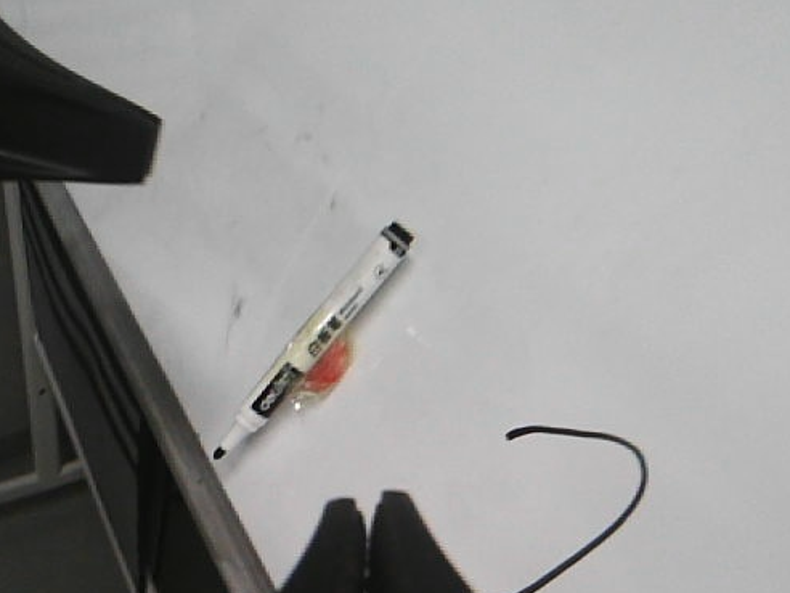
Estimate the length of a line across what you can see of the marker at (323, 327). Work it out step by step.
Physical span ≈ 13.7 cm
Endpoints: (214, 456), (406, 229)
Apparent span = sqrt((406 - 214)^2 + (456 - 229)^2) = 297 px
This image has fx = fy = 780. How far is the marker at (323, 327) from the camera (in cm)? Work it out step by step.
Distance = focal length * physical span / apparent span = 780 * 13.7 / 297 = 36.0 cm
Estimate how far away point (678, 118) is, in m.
0.32
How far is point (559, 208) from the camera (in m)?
0.34
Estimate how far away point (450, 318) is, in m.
0.35
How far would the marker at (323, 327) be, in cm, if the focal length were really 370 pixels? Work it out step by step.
Distance = focal length * physical span / apparent span = 370 * 13.7 / 297 = 17.1 cm
